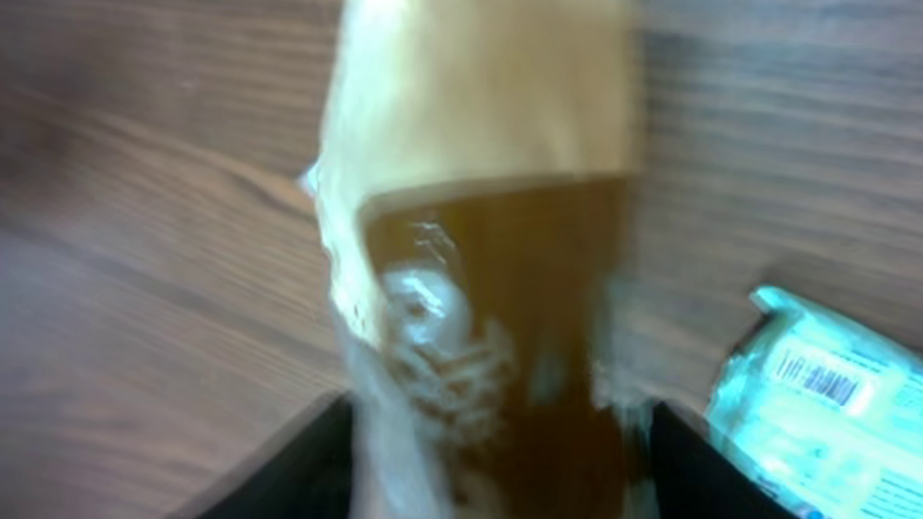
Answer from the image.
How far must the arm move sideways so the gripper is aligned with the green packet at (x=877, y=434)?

right 11.4 centimetres

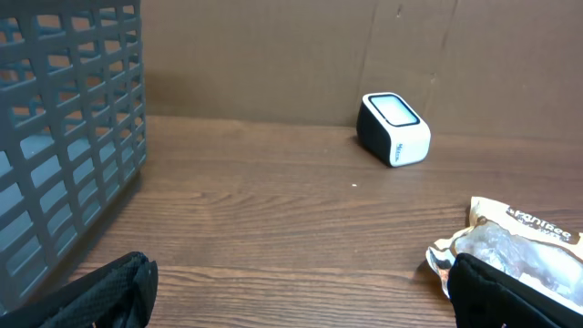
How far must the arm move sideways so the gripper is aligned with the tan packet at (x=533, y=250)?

right 25.6 centimetres

